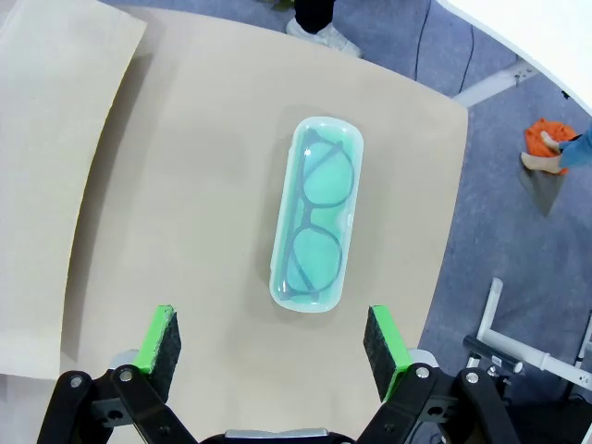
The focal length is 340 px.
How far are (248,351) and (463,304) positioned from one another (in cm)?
125.0

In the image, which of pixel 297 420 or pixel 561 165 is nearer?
pixel 297 420

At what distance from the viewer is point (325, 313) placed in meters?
0.297

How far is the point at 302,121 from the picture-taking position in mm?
292

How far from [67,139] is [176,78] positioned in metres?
0.114

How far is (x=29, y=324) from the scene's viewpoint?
0.212 metres

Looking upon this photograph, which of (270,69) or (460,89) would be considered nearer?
(270,69)

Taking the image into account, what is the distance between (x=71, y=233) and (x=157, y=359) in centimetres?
19.6

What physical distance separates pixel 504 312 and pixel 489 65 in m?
1.181

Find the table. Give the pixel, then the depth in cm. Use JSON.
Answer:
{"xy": [203, 184], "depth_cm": 28.0}

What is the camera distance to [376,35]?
1218 millimetres

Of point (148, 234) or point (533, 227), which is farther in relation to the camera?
point (533, 227)

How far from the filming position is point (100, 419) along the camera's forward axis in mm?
79

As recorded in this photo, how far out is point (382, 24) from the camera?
122.2 centimetres

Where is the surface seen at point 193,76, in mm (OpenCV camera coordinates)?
(-95, -140, 277)

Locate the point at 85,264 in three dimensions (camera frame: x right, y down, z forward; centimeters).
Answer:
(-19.3, 3.3, 26.3)

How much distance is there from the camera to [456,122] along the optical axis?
0.317m

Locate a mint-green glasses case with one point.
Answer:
(314, 215)

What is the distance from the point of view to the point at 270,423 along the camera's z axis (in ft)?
0.953
